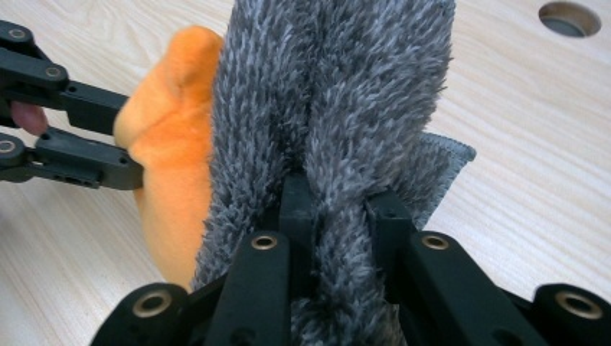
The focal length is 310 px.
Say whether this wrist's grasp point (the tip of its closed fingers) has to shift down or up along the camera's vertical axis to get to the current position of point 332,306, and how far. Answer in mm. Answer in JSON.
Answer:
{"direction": "down", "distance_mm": 25}

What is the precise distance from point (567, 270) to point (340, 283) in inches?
7.10

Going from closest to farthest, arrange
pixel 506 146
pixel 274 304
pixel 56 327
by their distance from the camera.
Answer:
pixel 274 304, pixel 56 327, pixel 506 146

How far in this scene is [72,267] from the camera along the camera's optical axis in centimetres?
19.3

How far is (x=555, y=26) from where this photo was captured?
10.88 inches

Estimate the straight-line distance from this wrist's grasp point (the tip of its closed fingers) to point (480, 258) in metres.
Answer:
0.129

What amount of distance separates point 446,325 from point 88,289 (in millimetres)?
209

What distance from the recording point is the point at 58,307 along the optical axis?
0.599ft

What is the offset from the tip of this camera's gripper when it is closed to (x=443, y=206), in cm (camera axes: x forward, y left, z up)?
(9.0, -8.1, -1.3)

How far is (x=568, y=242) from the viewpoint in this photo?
0.189m

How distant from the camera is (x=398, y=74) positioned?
0.266ft

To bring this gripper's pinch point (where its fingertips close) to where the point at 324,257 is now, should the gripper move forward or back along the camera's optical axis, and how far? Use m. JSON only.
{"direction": "back", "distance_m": 0.031}

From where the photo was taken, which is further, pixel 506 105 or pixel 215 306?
pixel 506 105

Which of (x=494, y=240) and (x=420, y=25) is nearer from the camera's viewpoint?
(x=420, y=25)

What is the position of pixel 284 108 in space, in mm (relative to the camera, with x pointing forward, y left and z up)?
(88, 6, 18)

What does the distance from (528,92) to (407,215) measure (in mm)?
234

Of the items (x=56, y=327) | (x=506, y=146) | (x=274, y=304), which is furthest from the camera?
(x=506, y=146)

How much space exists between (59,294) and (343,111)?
0.208m

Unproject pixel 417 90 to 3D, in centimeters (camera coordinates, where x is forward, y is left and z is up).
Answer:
(8.4, -3.0, 2.3)

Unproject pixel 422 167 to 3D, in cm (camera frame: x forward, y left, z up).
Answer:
(11.5, -4.4, 0.2)

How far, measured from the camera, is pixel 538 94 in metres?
0.241

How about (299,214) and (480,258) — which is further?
(480,258)

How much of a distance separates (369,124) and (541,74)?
0.250 metres

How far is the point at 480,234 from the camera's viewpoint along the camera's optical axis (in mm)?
193

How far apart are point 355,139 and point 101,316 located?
0.612 feet

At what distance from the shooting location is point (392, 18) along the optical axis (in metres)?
0.078

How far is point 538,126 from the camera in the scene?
0.227 meters
